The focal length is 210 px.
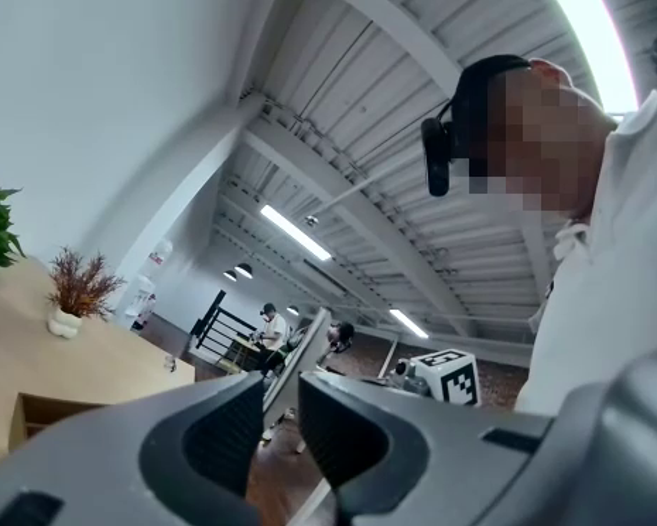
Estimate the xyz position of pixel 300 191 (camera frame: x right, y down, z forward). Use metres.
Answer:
(-0.383, -1.027, 2.966)

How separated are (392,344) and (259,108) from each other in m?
5.287

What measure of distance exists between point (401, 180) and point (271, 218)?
62.69 inches

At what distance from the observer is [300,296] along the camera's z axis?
5.011 meters

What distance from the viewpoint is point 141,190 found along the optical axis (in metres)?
1.115

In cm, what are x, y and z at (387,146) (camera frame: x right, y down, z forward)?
(57.3, -106.2, 186.0)

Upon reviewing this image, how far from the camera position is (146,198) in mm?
1134

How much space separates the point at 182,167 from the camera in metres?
1.297

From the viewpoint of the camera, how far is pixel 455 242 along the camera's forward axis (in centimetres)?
252.8

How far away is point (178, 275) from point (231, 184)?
2168mm

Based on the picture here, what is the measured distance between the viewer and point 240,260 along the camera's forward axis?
4.444 metres

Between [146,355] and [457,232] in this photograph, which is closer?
[146,355]

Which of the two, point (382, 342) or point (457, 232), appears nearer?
point (457, 232)

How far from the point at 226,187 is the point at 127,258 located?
2686mm

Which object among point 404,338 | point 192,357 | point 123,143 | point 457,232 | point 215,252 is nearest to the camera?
point 123,143

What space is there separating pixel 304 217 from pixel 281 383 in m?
3.462

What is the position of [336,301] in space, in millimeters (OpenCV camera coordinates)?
(212, 921, 5070)

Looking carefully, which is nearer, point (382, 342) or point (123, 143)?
point (123, 143)

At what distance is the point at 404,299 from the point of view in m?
4.565

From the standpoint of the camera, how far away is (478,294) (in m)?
3.192

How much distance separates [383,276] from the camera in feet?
13.537

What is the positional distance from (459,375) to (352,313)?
16.711 ft

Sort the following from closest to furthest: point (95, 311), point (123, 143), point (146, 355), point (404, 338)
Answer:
1. point (95, 311)
2. point (146, 355)
3. point (123, 143)
4. point (404, 338)
